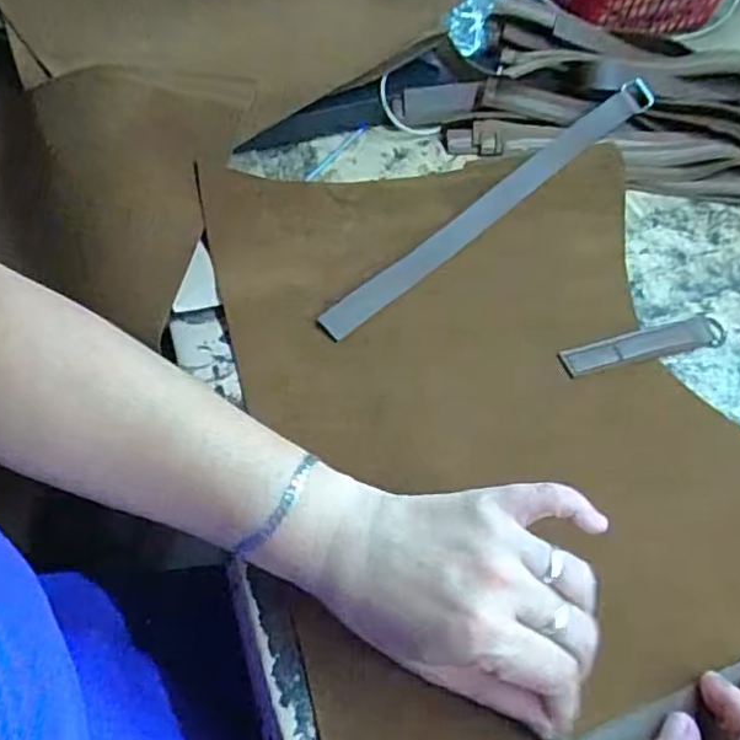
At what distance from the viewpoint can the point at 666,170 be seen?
1.748 feet

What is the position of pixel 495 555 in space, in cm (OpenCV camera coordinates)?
(5.0, 7.4, 27.4)

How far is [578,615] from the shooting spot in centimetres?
27.6

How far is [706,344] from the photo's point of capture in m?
0.429

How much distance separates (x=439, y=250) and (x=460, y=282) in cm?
2.8

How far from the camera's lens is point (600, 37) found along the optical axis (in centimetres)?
57.7

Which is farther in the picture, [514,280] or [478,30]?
[478,30]

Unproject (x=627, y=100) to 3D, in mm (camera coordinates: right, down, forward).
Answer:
(203, -213, 538)

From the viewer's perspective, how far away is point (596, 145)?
536 mm

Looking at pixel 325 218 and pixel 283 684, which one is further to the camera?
pixel 325 218

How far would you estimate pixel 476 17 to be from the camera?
59.9 cm

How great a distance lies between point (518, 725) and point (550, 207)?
1.130 feet

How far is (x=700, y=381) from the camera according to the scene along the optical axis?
413 mm

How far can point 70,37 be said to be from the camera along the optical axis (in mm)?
569

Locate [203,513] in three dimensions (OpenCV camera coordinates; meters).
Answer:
(-0.072, 0.062, 0.300)

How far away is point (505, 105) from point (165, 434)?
1.308ft

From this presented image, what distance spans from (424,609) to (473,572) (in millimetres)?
24

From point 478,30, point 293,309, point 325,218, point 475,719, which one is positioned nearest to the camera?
point 475,719

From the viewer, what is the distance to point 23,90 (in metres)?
0.533

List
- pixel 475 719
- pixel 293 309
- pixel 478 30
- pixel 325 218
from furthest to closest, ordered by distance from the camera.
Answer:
pixel 478 30, pixel 325 218, pixel 293 309, pixel 475 719

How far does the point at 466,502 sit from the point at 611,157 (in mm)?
356

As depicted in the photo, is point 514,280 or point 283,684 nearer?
point 283,684
